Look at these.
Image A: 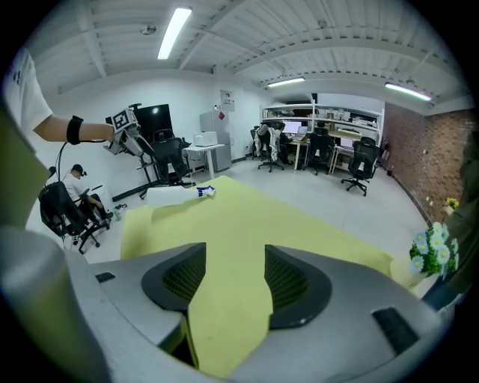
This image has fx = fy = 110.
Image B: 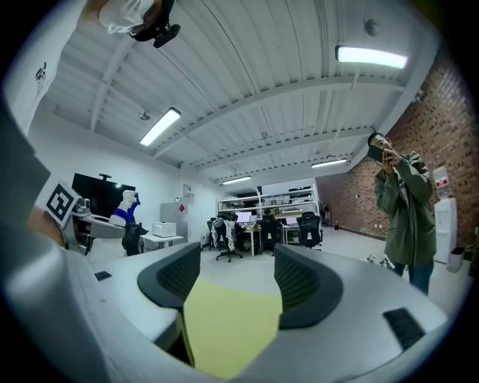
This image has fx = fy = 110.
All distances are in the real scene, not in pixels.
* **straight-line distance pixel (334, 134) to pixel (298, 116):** 114 cm
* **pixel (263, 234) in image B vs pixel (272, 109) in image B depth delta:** 129 cm
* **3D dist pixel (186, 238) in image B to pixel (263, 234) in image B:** 206 cm
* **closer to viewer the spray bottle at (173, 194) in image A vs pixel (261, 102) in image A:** The spray bottle at (173, 194) in image A
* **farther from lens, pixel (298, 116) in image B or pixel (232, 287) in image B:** Pixel (298, 116) in image B
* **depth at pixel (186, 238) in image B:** 266 cm
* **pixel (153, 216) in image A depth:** 40 cm
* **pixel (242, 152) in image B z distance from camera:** 306 cm
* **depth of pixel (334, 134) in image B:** 206 cm
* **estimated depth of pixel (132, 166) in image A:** 192 cm
